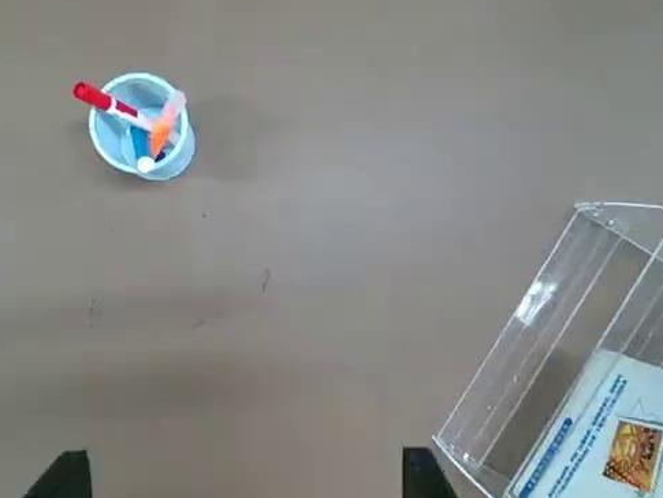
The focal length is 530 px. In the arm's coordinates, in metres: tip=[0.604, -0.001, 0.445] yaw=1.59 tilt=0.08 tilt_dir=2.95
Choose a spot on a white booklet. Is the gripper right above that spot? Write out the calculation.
White booklet: at (624, 465)
Spot straight below the gripper: (268, 300)
Offset right in the image ≈ 0.300 m
Offset up in the image ≈ -0.128 m
Image right, in the arm's axes = (cos(yaw), sin(yaw)) = (cos(1.59), sin(1.59)) = (-0.019, 1.000)
Image up, in the arm's axes = (-sin(yaw), cos(yaw)) = (-1.000, -0.019)
Move = offset right × image right + offset up × image up = 0.300 × (-0.019, 1.000) + (-0.128) × (-1.000, -0.019) = (0.122, 0.302) m
Goal = tip + move = (0.604, -0.001) + (0.122, 0.302) = (0.726, 0.301) m
Length of the move = √(0.122² + 0.302²) = 0.326 m
Lined up (within 0.02 m)? 0.326 ≥ 0.02, so no
